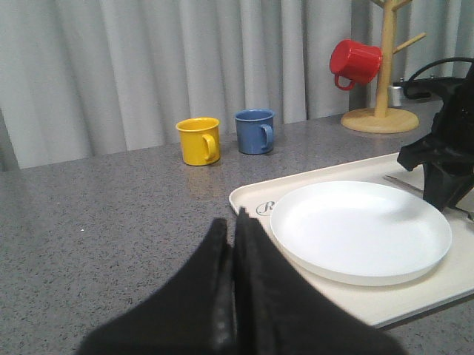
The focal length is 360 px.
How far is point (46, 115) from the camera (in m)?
0.673
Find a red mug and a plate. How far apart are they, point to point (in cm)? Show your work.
Red mug: at (354, 63), depth ≈ 67.3 cm
Plate: at (361, 226), depth ≈ 41.5 cm
Difference in the image plane ≈ 26.5 cm
Depth difference = 67.3 - 41.5 = 25.8 cm
Distance = sqrt(difference in the image plane^2 + depth difference^2) = sqrt(26.5^2 + 25.8^2) = 37.0 cm
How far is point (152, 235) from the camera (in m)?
0.441
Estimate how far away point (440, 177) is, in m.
0.398
